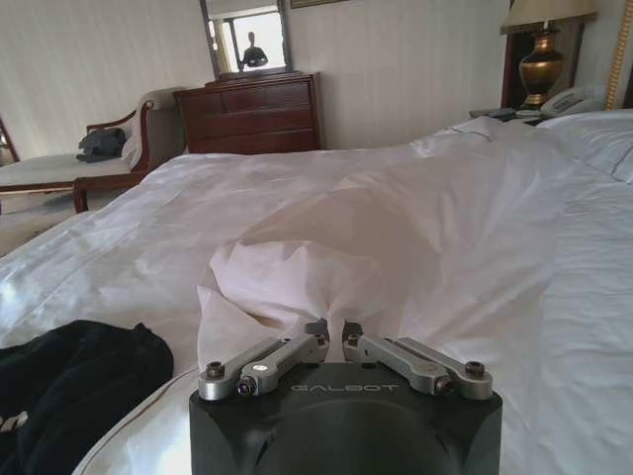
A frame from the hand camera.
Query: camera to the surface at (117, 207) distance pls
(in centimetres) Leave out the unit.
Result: 130
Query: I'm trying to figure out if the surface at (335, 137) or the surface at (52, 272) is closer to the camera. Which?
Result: surface at (52, 272)
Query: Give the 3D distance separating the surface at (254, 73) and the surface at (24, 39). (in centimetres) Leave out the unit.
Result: 218
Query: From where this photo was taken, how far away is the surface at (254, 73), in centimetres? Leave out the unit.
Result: 343
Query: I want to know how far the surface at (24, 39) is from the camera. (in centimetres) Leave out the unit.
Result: 355
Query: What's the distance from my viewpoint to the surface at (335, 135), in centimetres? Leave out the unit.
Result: 362
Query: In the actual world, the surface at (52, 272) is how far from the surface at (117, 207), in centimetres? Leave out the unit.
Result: 46
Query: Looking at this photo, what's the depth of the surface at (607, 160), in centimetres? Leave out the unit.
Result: 119
